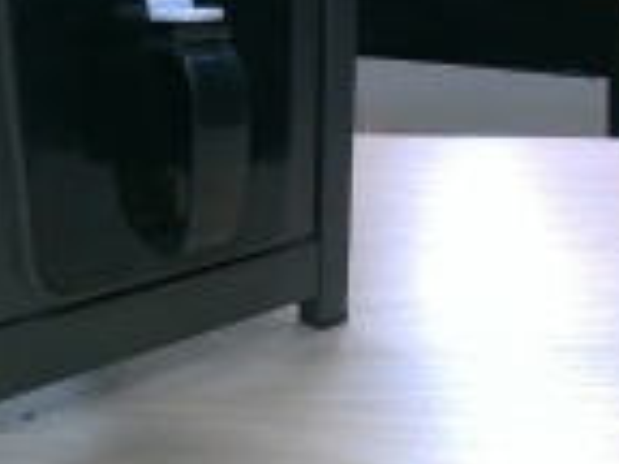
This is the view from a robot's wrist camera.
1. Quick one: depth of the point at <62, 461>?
approximately 208mm
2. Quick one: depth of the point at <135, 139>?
approximately 205mm
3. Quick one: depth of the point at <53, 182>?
approximately 195mm
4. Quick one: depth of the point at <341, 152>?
approximately 251mm
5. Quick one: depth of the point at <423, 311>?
approximately 292mm
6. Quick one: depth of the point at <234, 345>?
approximately 266mm
